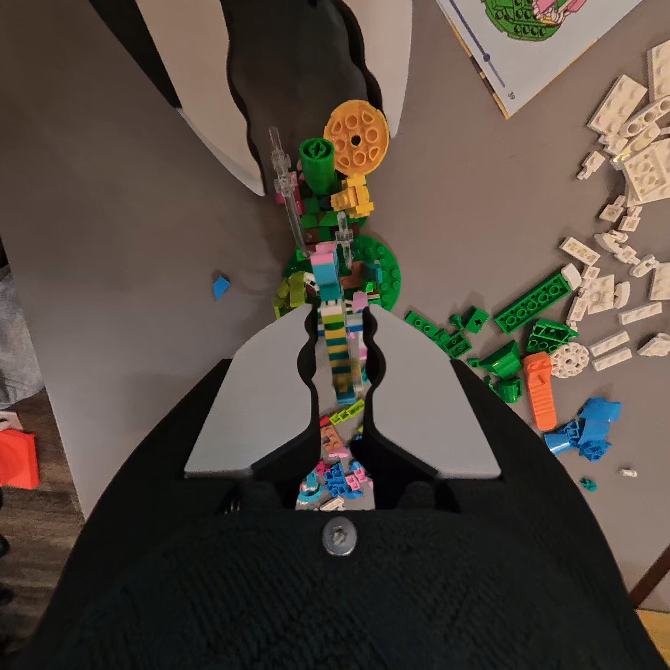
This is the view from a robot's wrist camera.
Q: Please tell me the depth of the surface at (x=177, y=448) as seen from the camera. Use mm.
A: Around 70 mm.
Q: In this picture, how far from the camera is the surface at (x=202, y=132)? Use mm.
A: Around 130 mm.
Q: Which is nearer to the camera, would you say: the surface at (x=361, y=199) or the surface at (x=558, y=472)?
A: The surface at (x=558, y=472).
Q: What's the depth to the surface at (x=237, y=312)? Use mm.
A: Around 221 mm.
